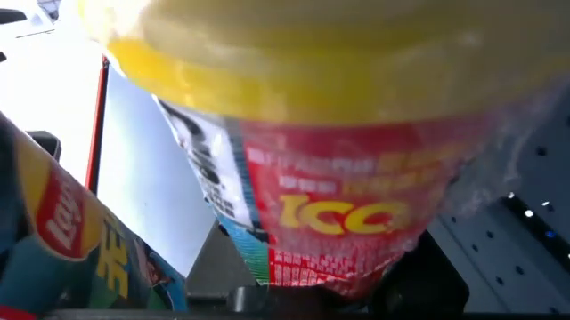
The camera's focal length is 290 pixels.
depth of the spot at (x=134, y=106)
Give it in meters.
0.369 meters
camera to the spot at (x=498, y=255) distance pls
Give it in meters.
0.197 meters
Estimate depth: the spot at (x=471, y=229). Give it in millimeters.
214 millimeters
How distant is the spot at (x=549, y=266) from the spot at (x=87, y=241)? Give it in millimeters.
235 millimeters
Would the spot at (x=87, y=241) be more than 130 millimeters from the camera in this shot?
No
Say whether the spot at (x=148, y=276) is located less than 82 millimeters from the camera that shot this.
No
